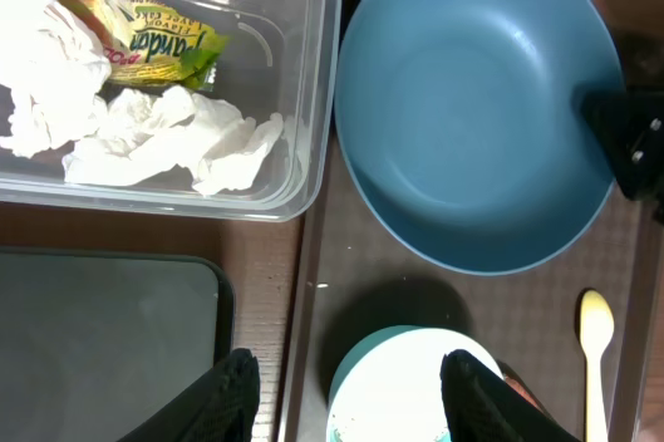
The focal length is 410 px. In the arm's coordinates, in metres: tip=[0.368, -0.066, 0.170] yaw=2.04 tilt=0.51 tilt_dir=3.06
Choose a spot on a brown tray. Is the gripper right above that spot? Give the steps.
Brown tray: pixel (372, 288)
Spot straight below the gripper: (269, 271)
Gap right in the image ≈ 0.071 m
Gap up in the image ≈ -0.013 m
Image right, in the arm's axes = (cos(yaw), sin(yaw)) = (cos(2.04), sin(2.04)) = (-0.452, 0.892)
Image up, in the arm's axes = (-sin(yaw), cos(yaw)) = (-0.892, -0.452)
Move = gap right * image right + gap up * image up = 0.071 * (-0.452, 0.892) + (-0.013) * (-0.892, -0.452) = (-0.020, 0.069) m
New position = tip + move = (0.368, -0.066) + (-0.020, 0.069) = (0.348, 0.003) m
Length of the move = sqrt((-0.020)^2 + 0.069^2) = 0.072 m
Lined up (within 0.02 m)? 0.072 >= 0.02, so no
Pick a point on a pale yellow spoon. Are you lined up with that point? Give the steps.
Pale yellow spoon: pixel (594, 309)
Spot straight below the gripper: (269, 271)
Gap right in the image ≈ 0.259 m
Gap up in the image ≈ -0.037 m
Image right, in the arm's axes = (cos(yaw), sin(yaw)) = (cos(2.04), sin(2.04)) = (-0.452, 0.892)
Image up, in the arm's axes = (-sin(yaw), cos(yaw)) = (-0.892, -0.452)
Move = gap right * image right + gap up * image up = 0.259 * (-0.452, 0.892) + (-0.037) * (-0.892, -0.452) = (-0.084, 0.248) m
New position = tip + move = (0.368, -0.066) + (-0.084, 0.248) = (0.284, 0.182) m
Length of the move = sqrt((-0.084)^2 + 0.248^2) = 0.262 m
Lined up (within 0.02 m)? 0.262 >= 0.02, so no
